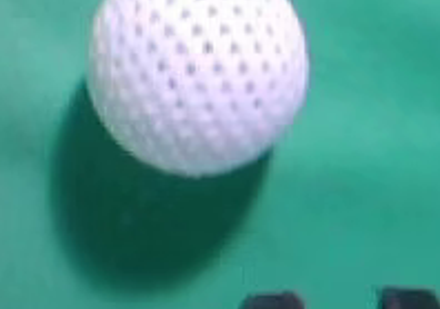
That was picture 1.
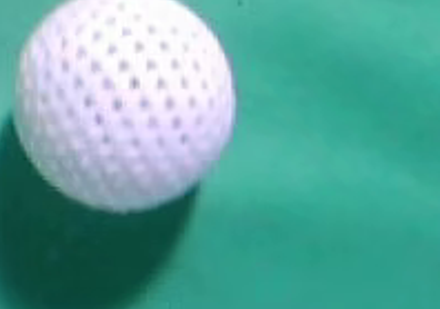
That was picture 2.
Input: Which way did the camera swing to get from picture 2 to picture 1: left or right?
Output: Left
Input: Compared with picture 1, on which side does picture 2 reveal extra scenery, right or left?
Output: Right
